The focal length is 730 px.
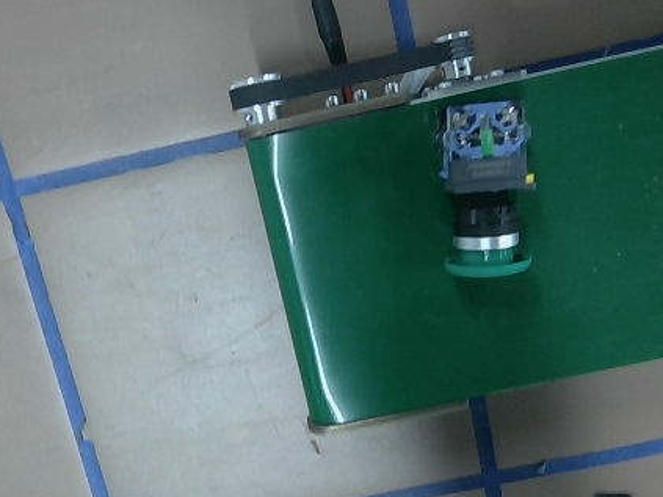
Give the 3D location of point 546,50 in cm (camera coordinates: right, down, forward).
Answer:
(11.8, -10.9, 40.6)

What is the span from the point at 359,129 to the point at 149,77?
0.442 ft

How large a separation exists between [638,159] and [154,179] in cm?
25.4

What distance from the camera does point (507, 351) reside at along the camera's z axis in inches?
14.27

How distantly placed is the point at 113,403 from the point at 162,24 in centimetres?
22.5

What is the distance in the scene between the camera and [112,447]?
443mm

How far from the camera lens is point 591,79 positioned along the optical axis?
0.340m

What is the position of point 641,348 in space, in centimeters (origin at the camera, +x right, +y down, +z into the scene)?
(15.3, 4.9, 36.3)

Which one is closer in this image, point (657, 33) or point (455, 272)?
point (455, 272)

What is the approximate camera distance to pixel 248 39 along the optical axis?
15.68 inches

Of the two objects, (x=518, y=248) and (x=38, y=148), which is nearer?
(x=518, y=248)

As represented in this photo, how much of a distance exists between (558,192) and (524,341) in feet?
0.245

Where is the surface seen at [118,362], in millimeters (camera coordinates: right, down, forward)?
(-128, 69, 433)

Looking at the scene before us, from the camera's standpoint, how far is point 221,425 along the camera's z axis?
44.3 centimetres

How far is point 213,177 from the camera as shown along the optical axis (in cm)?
41.3

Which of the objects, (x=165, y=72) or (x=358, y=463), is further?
(x=358, y=463)

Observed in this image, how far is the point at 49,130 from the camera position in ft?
1.326

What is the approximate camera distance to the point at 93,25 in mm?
394

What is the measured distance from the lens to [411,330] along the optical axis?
1.179 feet

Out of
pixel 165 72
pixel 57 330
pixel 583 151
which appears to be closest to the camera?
pixel 583 151

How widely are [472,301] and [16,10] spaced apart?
0.946 feet

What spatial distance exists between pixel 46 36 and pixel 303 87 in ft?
0.521

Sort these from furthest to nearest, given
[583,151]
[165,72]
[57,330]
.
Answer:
[57,330]
[165,72]
[583,151]
